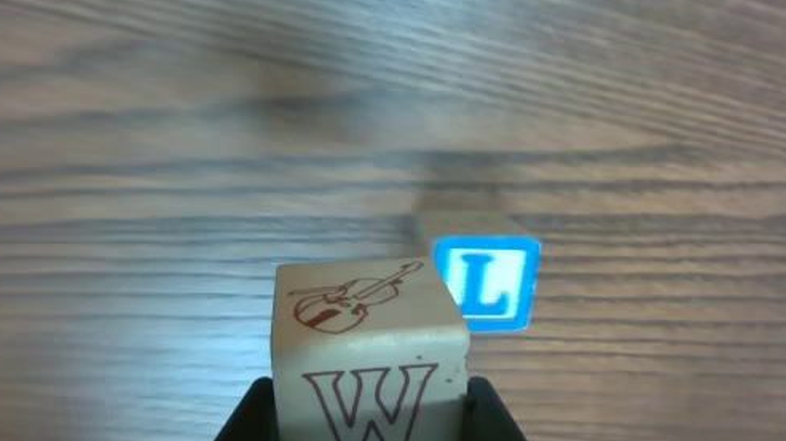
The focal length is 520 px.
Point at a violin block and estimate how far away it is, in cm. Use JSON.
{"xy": [369, 327], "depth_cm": 7.7}
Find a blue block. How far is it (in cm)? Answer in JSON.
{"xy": [485, 265], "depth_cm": 14.2}
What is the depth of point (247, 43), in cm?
14.8
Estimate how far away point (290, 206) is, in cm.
16.3
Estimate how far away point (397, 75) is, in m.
0.155
